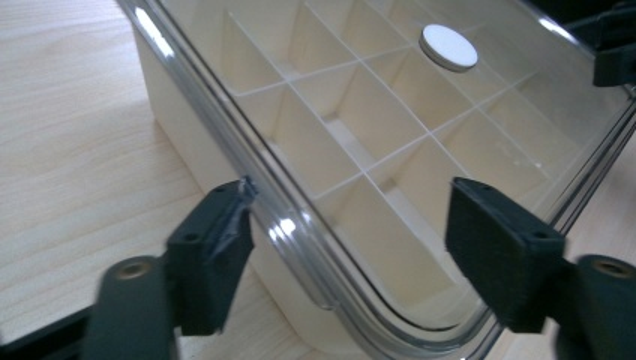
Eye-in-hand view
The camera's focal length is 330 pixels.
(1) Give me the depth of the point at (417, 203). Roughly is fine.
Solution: 212 millimeters
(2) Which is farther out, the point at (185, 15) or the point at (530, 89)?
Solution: the point at (530, 89)
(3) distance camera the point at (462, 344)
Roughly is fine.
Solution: 80 millimeters
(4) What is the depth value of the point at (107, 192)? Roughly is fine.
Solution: 164 millimeters
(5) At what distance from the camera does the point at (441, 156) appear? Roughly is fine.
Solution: 185 millimeters
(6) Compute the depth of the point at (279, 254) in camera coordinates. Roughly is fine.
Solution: 86 millimeters
